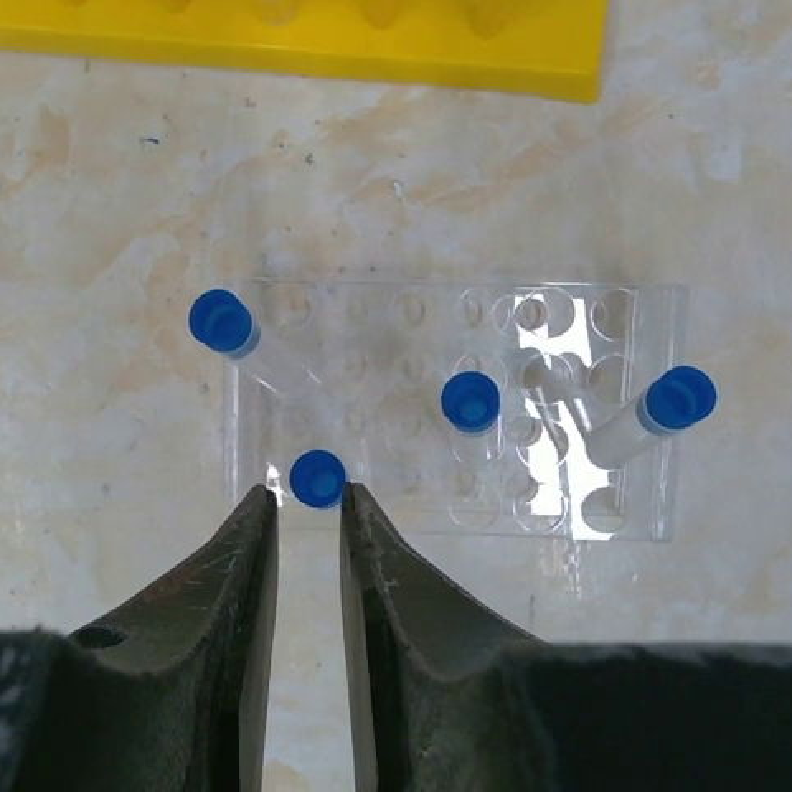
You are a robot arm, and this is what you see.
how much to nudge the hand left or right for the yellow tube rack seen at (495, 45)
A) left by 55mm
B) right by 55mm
B
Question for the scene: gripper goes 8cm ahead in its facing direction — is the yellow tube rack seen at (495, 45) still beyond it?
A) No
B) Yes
B
